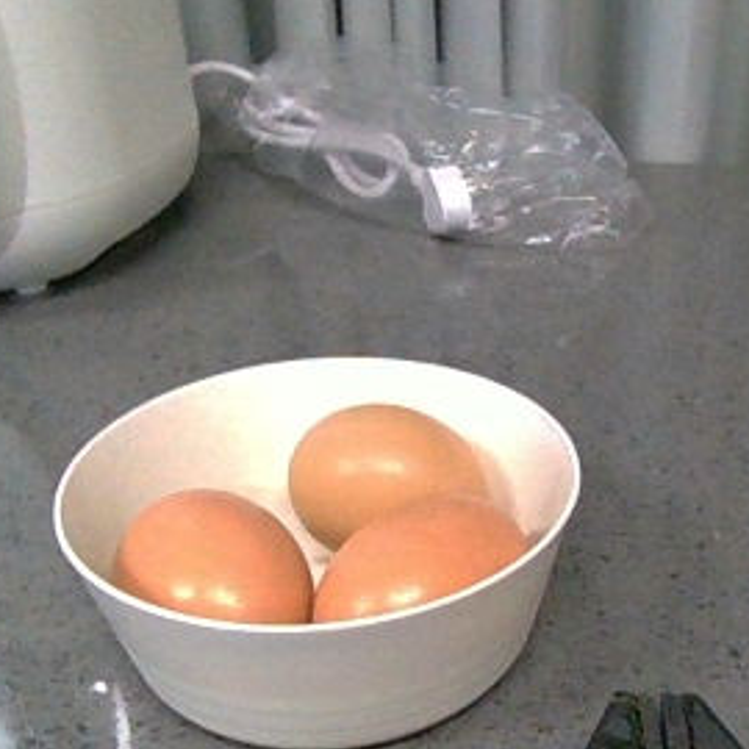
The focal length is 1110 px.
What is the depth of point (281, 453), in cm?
30.3
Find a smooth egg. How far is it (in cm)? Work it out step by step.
Position in the image: (201, 553)
Edges: (122, 534), (309, 575)
Span in pixels = √((309 − 122)² + (575 − 534)²) = 191 px
Physical span ≈ 4.3 cm
Depth = focal length × physical span ÷ span in pixels = 1110 × 4.3 ÷ 191 = 25.0 cm
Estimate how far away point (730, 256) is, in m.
0.53
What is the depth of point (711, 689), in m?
0.27
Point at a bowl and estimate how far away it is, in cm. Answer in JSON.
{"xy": [350, 683], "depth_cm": 22.0}
